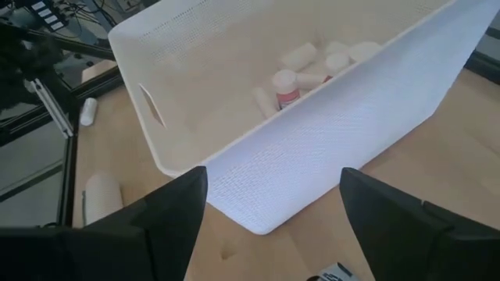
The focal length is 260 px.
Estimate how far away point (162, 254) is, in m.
0.07
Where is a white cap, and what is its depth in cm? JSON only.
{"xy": [285, 85], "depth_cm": 40.2}
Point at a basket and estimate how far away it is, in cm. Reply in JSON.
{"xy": [198, 49], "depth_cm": 43.5}
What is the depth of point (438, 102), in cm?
34.1
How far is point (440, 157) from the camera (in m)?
0.33
